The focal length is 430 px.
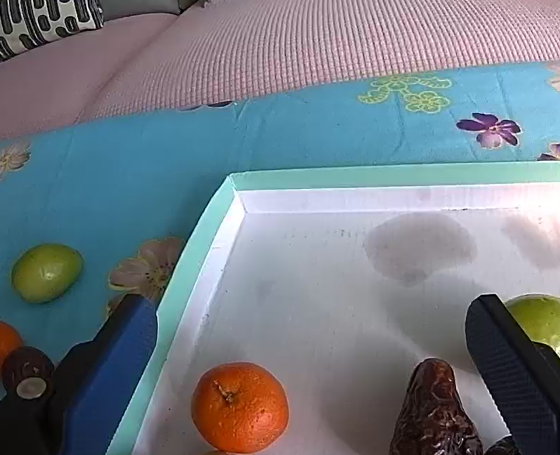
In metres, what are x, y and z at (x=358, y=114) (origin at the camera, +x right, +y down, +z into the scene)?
(0.062, -0.090, 0.331)

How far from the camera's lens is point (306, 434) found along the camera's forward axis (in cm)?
16.8

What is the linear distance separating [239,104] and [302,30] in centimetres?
16.2

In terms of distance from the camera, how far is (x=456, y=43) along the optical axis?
40.1 cm

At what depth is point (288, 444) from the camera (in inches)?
6.54

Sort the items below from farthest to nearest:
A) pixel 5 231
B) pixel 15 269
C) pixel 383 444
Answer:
pixel 5 231 > pixel 15 269 > pixel 383 444

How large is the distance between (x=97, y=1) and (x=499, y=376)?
3.279 ft

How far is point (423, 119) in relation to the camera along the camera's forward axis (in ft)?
1.006

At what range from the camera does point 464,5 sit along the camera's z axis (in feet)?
1.447

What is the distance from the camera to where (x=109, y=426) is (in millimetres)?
81

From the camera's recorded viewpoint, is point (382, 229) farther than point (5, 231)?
No

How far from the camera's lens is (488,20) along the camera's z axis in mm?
413

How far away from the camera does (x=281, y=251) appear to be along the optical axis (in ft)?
0.805

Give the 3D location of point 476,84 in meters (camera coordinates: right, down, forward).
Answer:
(0.168, -0.120, 0.325)

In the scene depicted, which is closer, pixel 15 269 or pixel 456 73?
pixel 15 269

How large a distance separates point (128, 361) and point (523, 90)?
351 millimetres

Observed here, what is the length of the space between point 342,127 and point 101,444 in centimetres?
28.6

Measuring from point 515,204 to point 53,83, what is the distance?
68.2 cm

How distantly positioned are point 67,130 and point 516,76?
0.462m

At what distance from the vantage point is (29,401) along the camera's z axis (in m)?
0.069

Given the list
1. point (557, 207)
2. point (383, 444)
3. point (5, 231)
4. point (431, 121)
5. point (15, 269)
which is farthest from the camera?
point (5, 231)

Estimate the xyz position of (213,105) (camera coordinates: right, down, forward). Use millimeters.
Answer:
(-66, -118, 405)
